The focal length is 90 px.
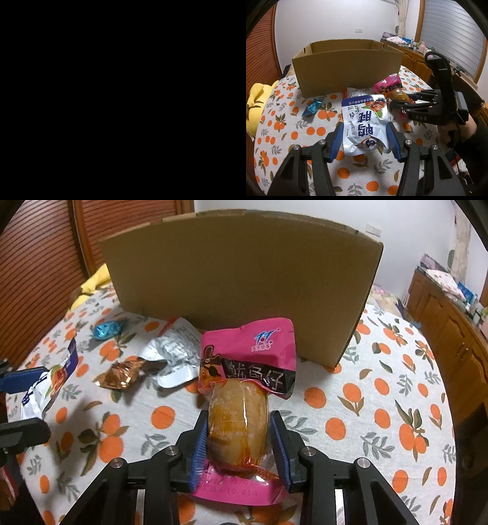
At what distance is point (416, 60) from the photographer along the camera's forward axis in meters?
1.257

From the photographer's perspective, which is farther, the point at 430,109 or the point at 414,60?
the point at 414,60

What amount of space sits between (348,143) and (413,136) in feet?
0.489

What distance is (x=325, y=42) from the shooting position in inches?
12.63

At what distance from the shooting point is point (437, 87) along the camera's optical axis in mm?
1193

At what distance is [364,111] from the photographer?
12.2 centimetres

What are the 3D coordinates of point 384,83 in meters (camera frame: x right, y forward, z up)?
(0.044, 0.226, 0.041)

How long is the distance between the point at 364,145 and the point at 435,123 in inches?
4.66

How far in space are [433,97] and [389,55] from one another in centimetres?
15.8

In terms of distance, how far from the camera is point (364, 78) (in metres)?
0.257

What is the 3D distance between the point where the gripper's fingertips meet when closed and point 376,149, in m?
0.064

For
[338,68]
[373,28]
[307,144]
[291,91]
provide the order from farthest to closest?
[373,28]
[291,91]
[338,68]
[307,144]

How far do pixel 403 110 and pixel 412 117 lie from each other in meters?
0.045

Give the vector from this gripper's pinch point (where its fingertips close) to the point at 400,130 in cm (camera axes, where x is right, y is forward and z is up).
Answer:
(7.5, 5.8, -3.2)

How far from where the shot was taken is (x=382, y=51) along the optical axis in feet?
0.696

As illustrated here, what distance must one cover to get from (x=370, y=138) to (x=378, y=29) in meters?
2.430

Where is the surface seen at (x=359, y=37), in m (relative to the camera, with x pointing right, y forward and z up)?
(-0.154, 1.783, 1.425)

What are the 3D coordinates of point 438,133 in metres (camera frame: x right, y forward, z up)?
(0.196, 0.182, -0.092)

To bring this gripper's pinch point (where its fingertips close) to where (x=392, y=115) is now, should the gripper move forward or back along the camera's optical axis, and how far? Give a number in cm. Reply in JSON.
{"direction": "forward", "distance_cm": 8.6}

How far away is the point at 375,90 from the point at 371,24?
2204mm

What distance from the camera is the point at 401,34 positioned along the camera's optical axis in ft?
5.196

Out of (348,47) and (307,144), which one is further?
(348,47)

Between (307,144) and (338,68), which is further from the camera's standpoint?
(338,68)

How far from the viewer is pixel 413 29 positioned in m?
1.385

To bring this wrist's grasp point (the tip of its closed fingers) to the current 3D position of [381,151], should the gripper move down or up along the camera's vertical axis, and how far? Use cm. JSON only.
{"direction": "down", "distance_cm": 6.0}

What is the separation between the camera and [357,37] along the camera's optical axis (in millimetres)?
1763

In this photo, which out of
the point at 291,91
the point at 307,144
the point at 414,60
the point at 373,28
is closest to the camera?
the point at 307,144
